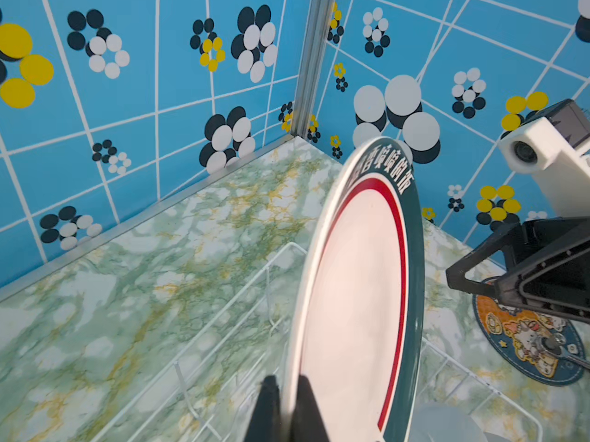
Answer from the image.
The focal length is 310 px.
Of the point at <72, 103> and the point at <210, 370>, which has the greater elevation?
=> the point at <72, 103>
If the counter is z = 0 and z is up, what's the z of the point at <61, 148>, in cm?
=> ~14.7 cm
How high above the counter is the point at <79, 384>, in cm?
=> ~0.0 cm
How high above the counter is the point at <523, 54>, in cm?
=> ~31.0 cm
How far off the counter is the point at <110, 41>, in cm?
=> ~26.5 cm
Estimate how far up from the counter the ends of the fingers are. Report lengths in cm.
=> ~34.1 cm
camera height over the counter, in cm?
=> ~44.2 cm
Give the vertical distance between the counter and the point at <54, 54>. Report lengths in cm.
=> ~26.0 cm
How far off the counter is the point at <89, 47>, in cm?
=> ~26.1 cm
